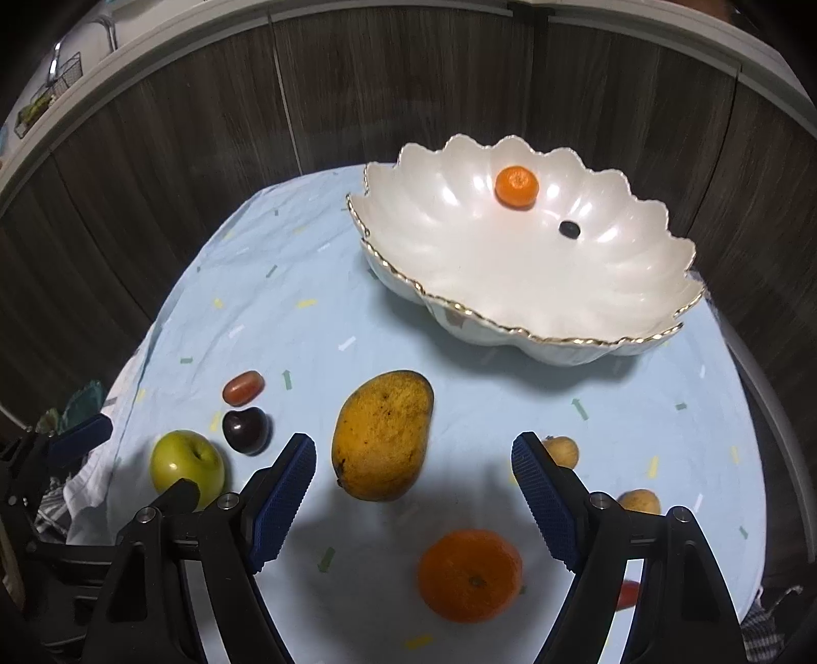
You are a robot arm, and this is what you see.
Reading the objects left to right like words in a sentence, does the small orange mandarin at pixel (517, 187) come after or before the yellow-orange mango? Answer: after
If a robot cleared objects in order of distance from the camera, nearest first, would the small orange mandarin at pixel (517, 187) be cleared before the yellow-orange mango? Answer: no
Would it be correct to say the large round orange at pixel (470, 575) sits farther from the lens than the small orange mandarin at pixel (517, 187)? Answer: no
Turn this picture upside down. Is the small orange mandarin at pixel (517, 187) then on the left or right of the yellow-orange mango? Answer: left
